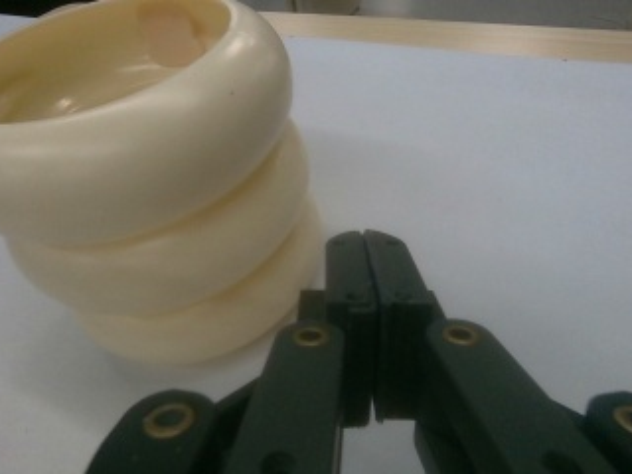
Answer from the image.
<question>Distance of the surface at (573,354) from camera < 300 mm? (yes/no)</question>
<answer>yes</answer>
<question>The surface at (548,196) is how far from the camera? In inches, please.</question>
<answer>7.9 in from the camera.</answer>
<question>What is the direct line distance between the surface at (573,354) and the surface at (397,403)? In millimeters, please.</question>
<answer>My estimate is 104 mm.</answer>
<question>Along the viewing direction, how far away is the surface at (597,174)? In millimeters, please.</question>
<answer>Looks like 206 mm.</answer>
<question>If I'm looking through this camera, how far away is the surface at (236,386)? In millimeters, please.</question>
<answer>It's roughly 157 mm from the lens.</answer>
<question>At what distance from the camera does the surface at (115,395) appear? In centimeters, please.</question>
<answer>Around 16.1 cm.</answer>
